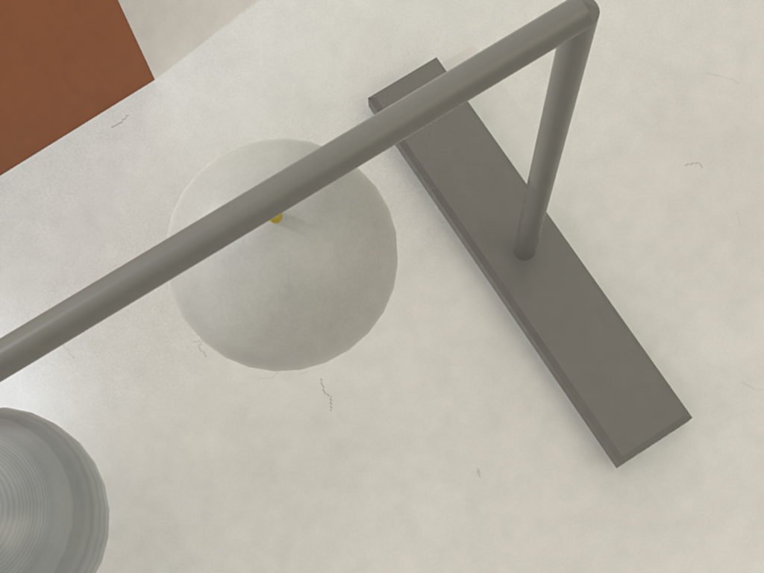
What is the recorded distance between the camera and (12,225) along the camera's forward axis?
1.592ft

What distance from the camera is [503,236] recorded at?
46.6 cm

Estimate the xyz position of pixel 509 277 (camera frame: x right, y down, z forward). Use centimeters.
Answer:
(4.5, -0.3, 46.1)

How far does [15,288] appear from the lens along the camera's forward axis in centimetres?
47.9

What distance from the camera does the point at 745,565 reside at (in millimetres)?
444

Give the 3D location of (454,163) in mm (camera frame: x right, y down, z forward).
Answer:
(26, -44, 474)

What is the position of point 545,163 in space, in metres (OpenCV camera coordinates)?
(0.046, -0.035, 0.372)

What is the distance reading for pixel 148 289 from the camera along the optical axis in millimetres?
278

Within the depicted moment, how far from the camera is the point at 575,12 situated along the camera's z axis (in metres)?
0.29

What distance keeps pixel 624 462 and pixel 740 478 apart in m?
0.04

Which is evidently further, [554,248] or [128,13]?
[128,13]

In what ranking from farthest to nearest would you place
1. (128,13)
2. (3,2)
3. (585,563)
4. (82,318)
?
(128,13) > (585,563) > (3,2) > (82,318)

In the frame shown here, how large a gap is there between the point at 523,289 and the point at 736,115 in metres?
0.11

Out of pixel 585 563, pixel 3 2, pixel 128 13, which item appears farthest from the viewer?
pixel 128 13

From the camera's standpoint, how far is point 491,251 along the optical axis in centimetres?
46.4

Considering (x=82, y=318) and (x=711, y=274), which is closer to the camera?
(x=82, y=318)

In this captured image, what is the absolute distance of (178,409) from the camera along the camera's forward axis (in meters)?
0.47

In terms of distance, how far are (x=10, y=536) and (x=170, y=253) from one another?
116mm

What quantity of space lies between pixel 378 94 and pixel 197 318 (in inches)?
7.72

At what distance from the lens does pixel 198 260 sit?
0.918ft

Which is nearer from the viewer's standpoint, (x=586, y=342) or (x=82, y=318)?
(x=82, y=318)

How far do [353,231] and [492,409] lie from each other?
17.5 cm

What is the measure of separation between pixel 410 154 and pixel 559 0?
88mm
